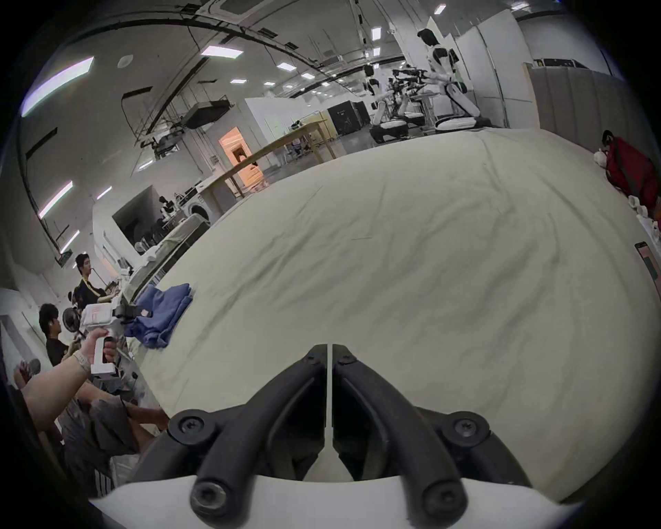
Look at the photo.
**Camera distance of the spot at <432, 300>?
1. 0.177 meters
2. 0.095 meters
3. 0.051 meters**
1

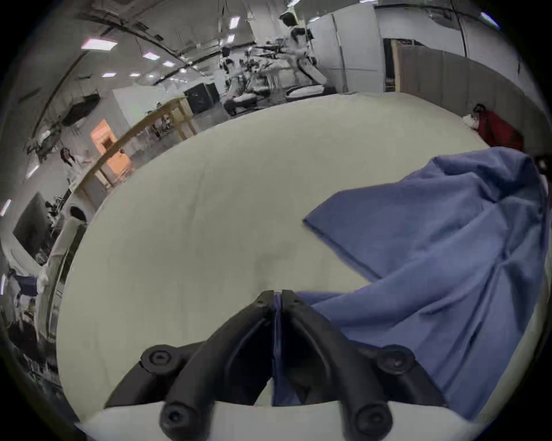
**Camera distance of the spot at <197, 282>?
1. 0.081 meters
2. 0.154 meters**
2

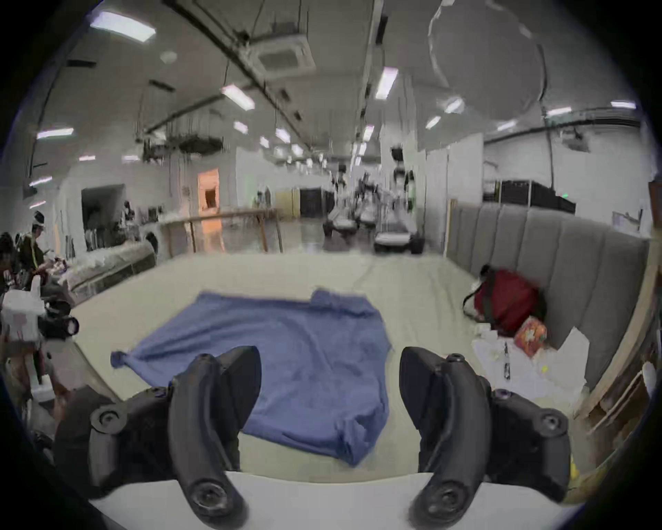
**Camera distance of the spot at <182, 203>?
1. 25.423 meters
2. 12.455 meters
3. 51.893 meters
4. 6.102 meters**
4

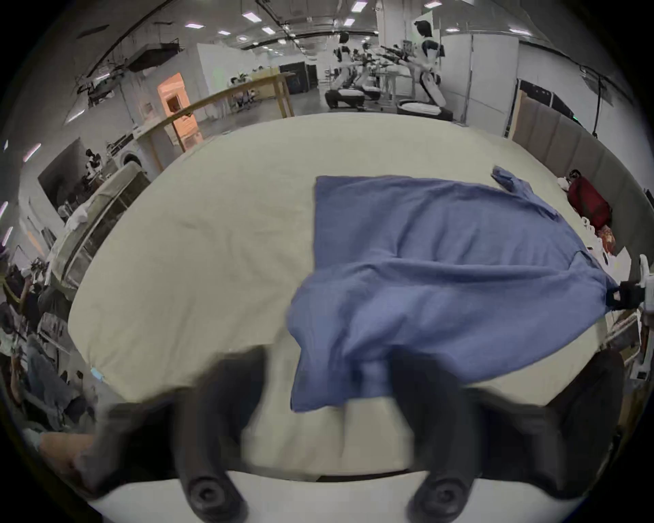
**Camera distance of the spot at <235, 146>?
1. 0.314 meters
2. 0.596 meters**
2

